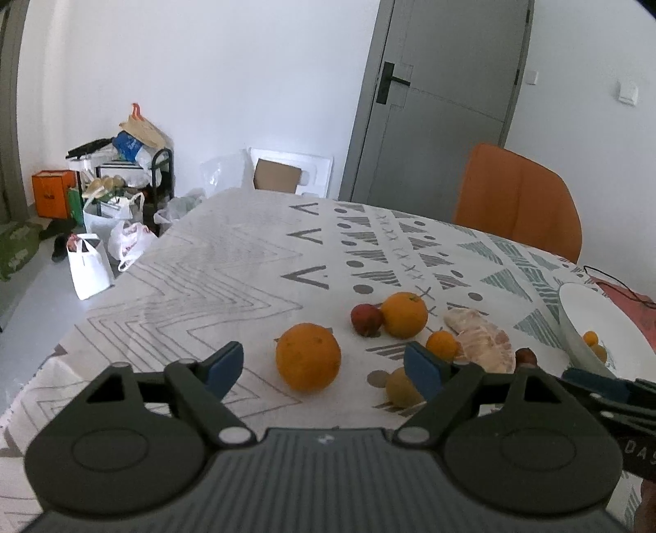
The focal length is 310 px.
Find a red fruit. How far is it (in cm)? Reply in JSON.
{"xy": [365, 315], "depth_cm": 23.3}
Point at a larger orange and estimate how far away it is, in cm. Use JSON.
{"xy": [308, 354], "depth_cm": 17.4}
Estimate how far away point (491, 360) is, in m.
0.204
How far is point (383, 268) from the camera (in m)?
0.323
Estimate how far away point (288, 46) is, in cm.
125.0
